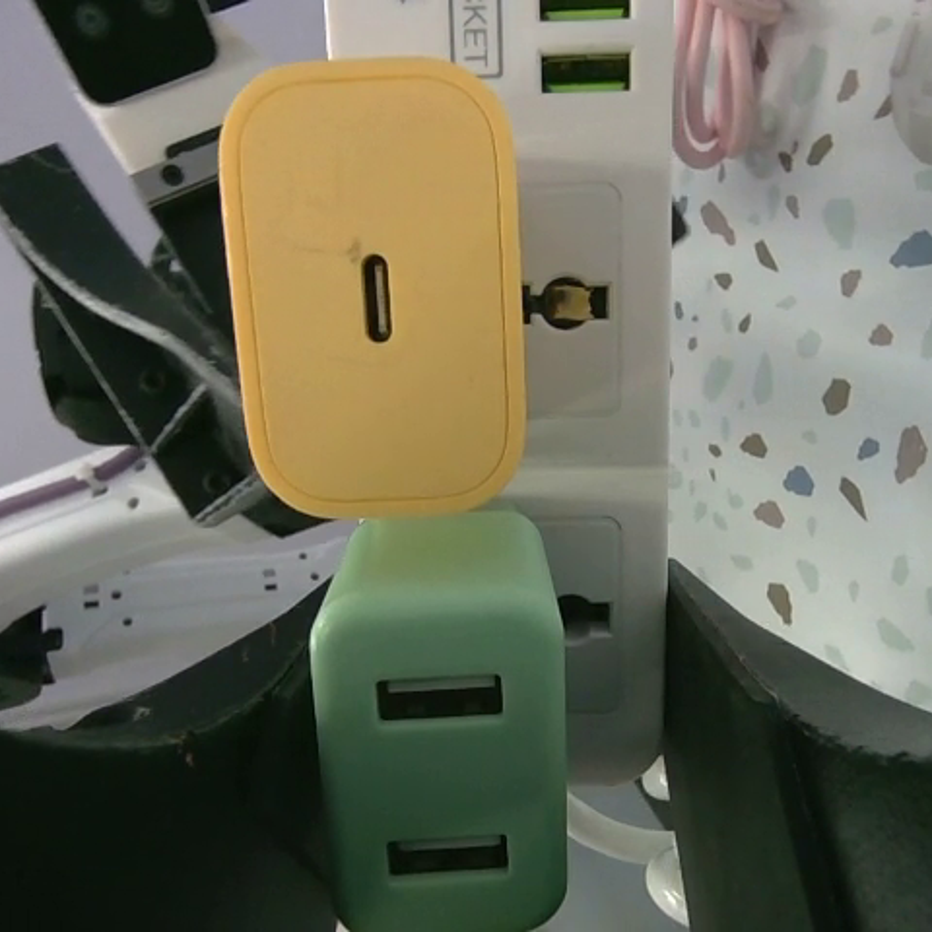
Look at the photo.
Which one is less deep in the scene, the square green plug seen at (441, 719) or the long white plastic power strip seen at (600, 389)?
The square green plug

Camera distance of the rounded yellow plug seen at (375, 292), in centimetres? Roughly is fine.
About 8 centimetres

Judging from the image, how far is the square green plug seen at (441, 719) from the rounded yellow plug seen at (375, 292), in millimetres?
About 46 millimetres

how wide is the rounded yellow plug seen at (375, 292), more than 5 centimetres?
No

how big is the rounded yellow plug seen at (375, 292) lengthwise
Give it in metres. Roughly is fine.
About 0.05 metres

